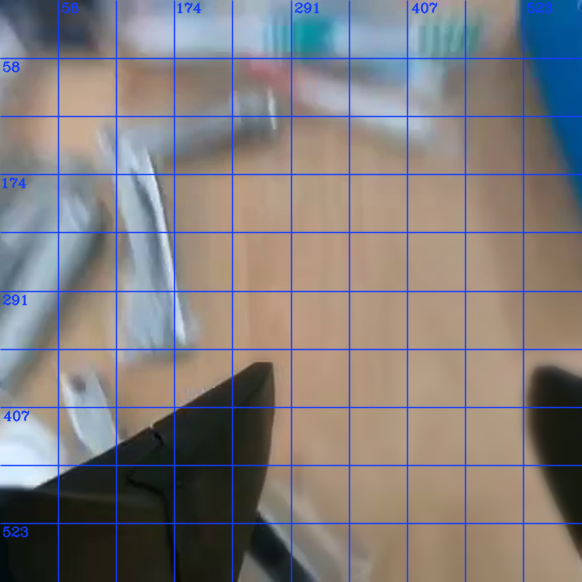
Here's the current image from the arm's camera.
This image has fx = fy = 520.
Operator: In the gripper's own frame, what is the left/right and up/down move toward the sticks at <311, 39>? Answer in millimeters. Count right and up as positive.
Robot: -27, +80
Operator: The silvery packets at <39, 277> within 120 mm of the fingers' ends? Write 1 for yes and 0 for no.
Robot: 0
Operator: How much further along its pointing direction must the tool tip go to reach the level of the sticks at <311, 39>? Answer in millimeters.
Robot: 156
